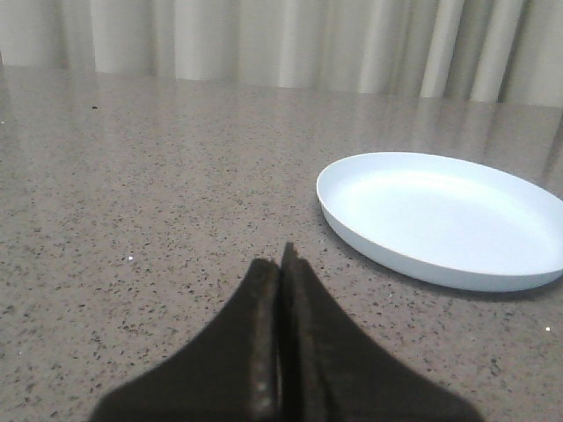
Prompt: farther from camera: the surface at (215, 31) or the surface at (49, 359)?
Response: surface at (215, 31)

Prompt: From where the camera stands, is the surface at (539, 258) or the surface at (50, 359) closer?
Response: surface at (50, 359)

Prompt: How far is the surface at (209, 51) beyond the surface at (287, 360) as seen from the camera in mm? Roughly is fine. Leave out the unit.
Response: 610

